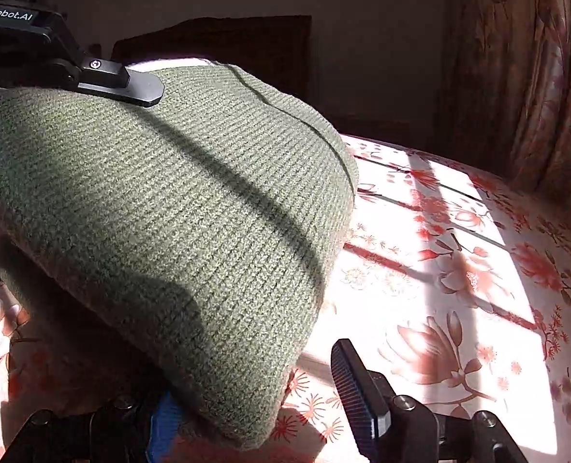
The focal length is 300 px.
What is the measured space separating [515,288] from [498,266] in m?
0.030

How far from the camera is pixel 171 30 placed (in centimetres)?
159.2

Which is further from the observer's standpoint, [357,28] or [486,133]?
[357,28]

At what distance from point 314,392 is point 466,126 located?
3.911 ft

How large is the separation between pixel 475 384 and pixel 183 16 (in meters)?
2.261

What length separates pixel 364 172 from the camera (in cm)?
37.3

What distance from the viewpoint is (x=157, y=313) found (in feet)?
0.269

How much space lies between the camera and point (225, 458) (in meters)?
0.101

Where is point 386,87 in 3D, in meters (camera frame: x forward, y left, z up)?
(1.498, -0.582, 0.837)

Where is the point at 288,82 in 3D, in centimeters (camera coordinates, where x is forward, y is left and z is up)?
(160.9, -3.0, 88.5)

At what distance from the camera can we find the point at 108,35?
1.715 m

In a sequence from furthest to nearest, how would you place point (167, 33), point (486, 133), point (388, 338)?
point (167, 33) > point (486, 133) > point (388, 338)

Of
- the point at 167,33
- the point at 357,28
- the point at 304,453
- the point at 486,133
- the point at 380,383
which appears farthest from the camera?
the point at 167,33

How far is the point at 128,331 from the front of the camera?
0.262ft

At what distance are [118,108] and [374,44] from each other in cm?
173.6

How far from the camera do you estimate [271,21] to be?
4.755ft

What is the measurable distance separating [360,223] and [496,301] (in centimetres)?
13.9

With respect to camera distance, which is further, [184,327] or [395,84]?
[395,84]

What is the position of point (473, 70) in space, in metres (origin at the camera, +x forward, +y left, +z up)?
(0.863, -0.735, 0.647)

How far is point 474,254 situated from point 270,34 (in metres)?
1.748

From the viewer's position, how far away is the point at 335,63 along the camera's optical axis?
1.524 meters

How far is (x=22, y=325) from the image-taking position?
0.468ft

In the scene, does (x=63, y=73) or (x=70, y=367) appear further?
(x=70, y=367)
